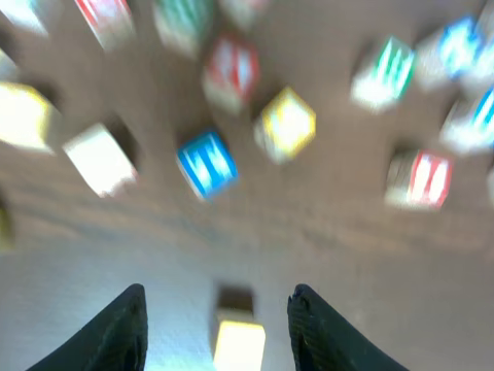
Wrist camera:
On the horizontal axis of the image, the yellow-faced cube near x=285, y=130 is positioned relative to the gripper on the right.
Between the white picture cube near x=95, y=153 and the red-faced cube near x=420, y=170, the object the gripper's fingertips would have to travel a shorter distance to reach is the white picture cube.
